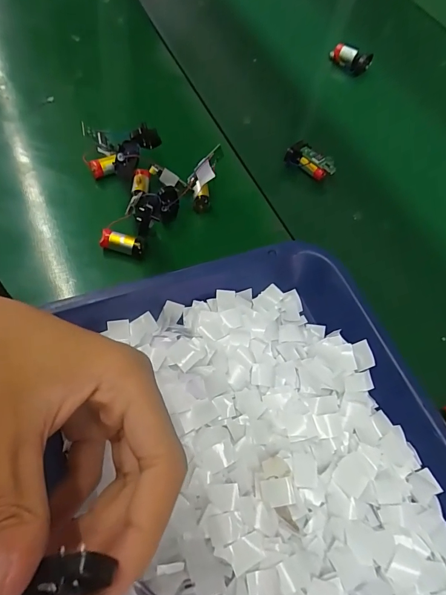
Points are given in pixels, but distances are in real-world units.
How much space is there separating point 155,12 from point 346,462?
68.5cm

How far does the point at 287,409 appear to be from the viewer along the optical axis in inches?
9.98

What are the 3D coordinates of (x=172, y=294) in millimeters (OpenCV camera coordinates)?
(-37, -2, 275)

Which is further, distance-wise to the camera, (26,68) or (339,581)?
(26,68)

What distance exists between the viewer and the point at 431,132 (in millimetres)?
588

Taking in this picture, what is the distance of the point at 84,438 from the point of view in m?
0.176

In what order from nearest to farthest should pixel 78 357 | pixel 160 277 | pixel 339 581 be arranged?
pixel 78 357, pixel 339 581, pixel 160 277

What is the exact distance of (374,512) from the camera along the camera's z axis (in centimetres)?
23.3

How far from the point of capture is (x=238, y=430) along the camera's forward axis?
0.242 meters

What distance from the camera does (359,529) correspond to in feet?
0.741

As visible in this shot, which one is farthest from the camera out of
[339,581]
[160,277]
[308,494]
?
[160,277]

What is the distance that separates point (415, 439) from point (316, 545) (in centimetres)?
9.4

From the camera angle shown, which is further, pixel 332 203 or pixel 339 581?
pixel 332 203

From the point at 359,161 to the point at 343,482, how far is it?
22.09 inches

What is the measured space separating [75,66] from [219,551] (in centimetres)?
54.2

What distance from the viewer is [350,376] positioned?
0.893 ft

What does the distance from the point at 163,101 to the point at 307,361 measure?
42.0 centimetres

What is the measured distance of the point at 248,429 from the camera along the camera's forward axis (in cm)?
24.2

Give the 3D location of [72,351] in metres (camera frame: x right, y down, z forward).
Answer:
(-0.061, 0.022, 0.150)

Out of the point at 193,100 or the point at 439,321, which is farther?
the point at 439,321

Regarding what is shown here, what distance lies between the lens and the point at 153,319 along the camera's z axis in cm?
27.3

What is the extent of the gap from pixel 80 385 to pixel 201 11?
68.9cm

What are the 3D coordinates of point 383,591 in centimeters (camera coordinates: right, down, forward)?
(9.1, 16.6, 21.0)
